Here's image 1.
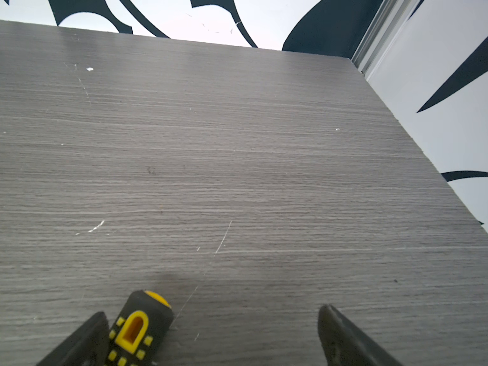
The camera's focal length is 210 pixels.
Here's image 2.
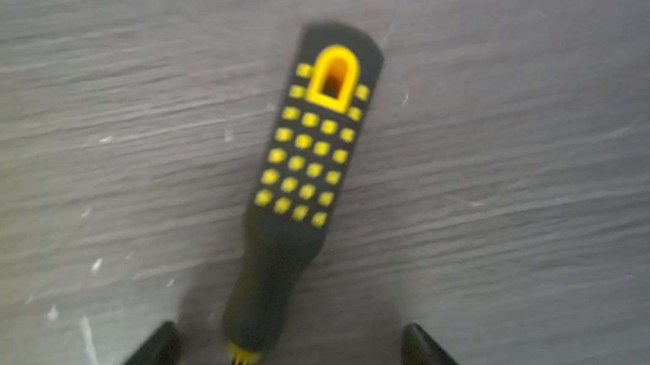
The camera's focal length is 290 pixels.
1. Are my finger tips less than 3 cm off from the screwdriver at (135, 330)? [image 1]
No
